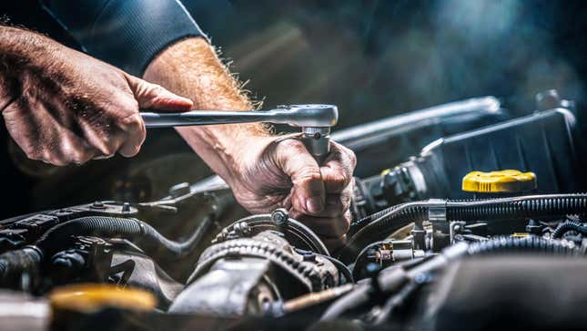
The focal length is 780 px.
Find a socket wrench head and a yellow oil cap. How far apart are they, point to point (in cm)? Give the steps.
Socket wrench head: pixel (310, 115), depth ≈ 74.2 cm
Yellow oil cap: pixel (100, 298), depth ≈ 47.8 cm
Difference across the image ≈ 18.7 cm
Depth difference = 74.2 − 47.8 = 26.4 cm
Distance = √(difference across the image² + depth difference²) = √(18.7² + 26.4²) = 32.4 cm
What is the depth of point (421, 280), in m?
0.499
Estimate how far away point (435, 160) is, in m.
0.943
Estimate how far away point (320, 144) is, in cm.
78.4
